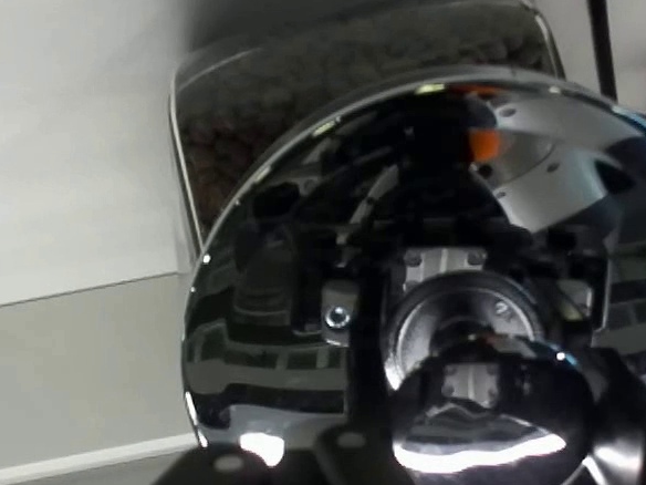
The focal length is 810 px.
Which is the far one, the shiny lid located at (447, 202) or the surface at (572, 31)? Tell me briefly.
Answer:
The farther one is the surface at (572, 31).
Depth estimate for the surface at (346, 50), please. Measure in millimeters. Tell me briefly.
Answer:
Roughly 263 mm from the viewpoint.
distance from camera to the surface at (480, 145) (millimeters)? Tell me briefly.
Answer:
Maybe 174 mm.
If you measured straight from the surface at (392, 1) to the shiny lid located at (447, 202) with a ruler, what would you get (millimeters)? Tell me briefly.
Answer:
Looks like 129 mm.
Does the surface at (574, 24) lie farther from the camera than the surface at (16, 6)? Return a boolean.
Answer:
true
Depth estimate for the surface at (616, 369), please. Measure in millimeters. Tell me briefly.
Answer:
Somewhere near 150 mm.
